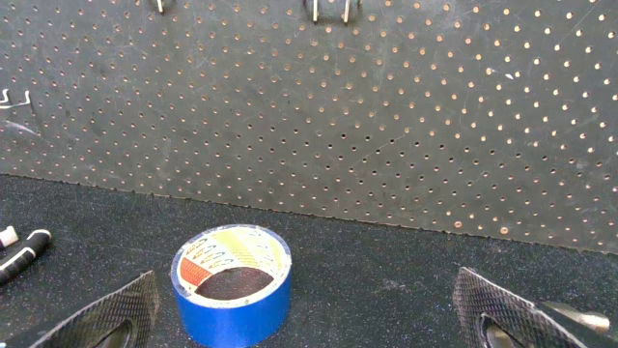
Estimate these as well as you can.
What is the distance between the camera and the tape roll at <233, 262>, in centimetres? 29.9 cm, roughly.
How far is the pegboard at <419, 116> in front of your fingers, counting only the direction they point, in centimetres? I'd say 23.5 cm.
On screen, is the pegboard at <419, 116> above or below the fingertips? In the photo, the pegboard at <419, 116> is above the fingertips.
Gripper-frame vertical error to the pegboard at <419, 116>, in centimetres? Go 2.2 cm down.
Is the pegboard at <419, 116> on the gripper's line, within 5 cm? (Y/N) N
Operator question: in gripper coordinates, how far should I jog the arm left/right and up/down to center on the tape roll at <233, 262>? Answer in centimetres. Shift 7.3 cm left and 13.9 cm down.
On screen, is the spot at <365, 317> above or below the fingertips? The spot at <365, 317> appears below the fingertips in the photo.
